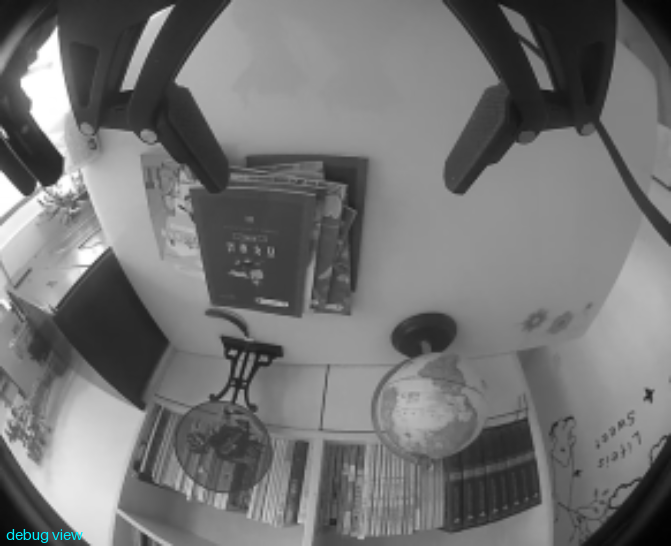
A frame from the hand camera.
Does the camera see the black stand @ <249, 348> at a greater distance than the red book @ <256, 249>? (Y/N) Y
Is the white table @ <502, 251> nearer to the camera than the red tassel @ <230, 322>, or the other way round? the white table
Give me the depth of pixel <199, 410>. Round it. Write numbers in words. forty-two centimetres
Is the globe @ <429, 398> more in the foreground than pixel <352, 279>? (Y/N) Y
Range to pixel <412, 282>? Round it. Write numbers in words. forty-two centimetres
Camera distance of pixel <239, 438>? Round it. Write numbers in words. thirty-nine centimetres
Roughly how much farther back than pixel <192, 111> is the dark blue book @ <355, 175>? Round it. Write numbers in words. twenty-five centimetres
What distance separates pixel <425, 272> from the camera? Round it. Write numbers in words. forty-one centimetres
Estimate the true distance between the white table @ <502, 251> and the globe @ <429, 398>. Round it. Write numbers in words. twenty-six centimetres
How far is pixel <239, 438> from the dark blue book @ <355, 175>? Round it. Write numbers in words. fifty-one centimetres
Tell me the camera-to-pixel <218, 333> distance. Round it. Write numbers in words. fifty-seven centimetres
